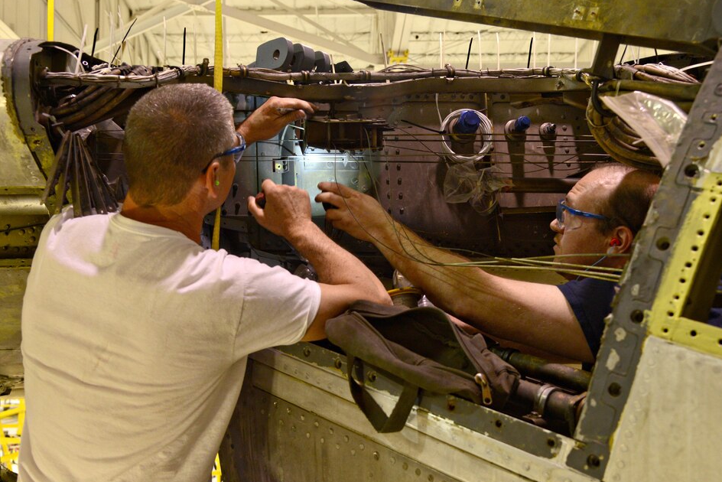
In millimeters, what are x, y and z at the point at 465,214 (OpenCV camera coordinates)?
(564, -142, 3333)

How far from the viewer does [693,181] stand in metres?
1.64

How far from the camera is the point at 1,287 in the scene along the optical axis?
3.14m

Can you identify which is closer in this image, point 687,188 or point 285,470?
point 687,188

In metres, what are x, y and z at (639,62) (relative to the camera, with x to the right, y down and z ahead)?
(1.50, -0.96, 3.32)

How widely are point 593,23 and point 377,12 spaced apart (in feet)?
28.8

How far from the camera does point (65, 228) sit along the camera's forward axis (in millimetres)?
2139

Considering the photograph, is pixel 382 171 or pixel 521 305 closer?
pixel 521 305

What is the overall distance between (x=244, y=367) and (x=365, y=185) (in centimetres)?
146

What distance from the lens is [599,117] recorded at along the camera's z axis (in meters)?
2.43

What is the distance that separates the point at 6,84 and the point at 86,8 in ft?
24.6

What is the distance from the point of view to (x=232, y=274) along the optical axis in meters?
1.92

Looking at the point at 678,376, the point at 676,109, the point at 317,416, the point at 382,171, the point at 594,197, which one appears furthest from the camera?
the point at 382,171

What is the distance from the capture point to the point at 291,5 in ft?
36.6

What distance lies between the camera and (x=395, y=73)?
3.16m

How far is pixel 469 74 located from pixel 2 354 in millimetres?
2957

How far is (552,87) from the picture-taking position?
10.4 feet

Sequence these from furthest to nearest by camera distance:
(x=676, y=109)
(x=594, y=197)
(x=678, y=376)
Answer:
(x=594, y=197), (x=676, y=109), (x=678, y=376)

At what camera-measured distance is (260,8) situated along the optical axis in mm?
11040

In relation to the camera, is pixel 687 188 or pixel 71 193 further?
pixel 71 193

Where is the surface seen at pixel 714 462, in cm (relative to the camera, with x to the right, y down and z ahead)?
(85, 53, 147)

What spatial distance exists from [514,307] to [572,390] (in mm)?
428

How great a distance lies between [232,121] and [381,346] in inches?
36.7
